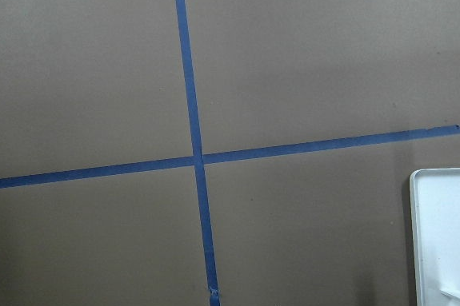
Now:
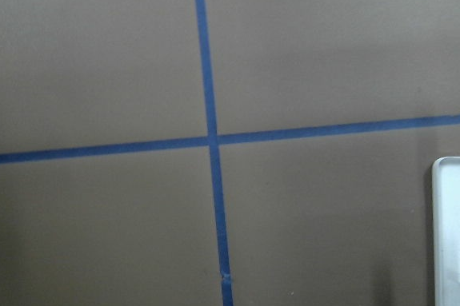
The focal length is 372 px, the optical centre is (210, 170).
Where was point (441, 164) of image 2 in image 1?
[417, 177]
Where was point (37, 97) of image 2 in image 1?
[29, 123]
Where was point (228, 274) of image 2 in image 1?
[216, 289]
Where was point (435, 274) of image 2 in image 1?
[416, 283]
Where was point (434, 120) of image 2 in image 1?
[410, 134]
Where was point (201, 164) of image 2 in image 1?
[187, 183]
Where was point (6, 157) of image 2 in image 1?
[1, 182]
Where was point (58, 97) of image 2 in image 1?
[49, 122]
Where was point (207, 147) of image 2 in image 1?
[193, 166]
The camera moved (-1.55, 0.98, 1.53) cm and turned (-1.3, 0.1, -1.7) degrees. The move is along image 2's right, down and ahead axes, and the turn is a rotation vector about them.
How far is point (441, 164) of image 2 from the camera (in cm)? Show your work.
Same point in image 1: (417, 177)
Lens distortion: small
With the camera's turn undone = (417, 177) rotated by (1.3, -0.1, 1.7) degrees = (416, 175)
Disparity in x = 416 - 441 = -25 px
Pixels from centre = 416 - 210 = 206 px
Depth = (focal length · move right - pixels from centre · move ahead) / disparity = (372 · (-1.55) - 206 · 1.53) / (-25) = (-576.6 - 315.18) / (-25) = -891.78 / (-25) = 35.7 cm
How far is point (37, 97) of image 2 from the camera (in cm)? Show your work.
Same point in image 1: (29, 123)
Lens distortion: small
With the camera's turn undone = (29, 123) rotated by (1.3, -0.1, 1.7) degrees = (29, 109)
Disparity in y = 109 - 97 = 12 px
Pixels from centre = 109 - 170 = -61 px
Depth = (focal length · move down - pixels from centre · move ahead) / disparity = (372 · 0.98 - (-61) · 1.53) / 12 = (364.56 - (-93.33)) / 12 = 457.89 / 12 = 38.2 cm
